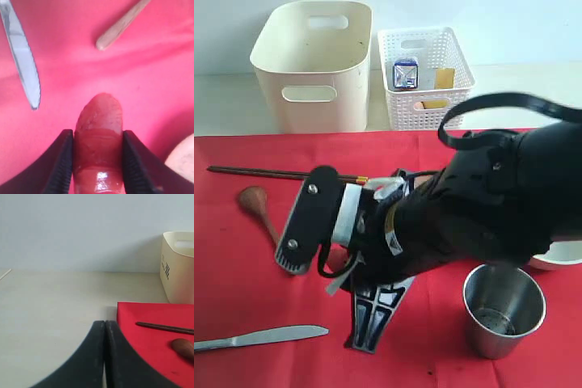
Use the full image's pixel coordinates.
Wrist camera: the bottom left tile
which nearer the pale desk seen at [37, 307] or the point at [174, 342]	the point at [174, 342]
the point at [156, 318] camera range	44.4 centimetres
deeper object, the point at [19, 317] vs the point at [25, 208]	the point at [25, 208]
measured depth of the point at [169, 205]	57.6 centimetres
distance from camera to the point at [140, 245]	64.2 centimetres
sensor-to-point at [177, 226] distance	60.5 centimetres
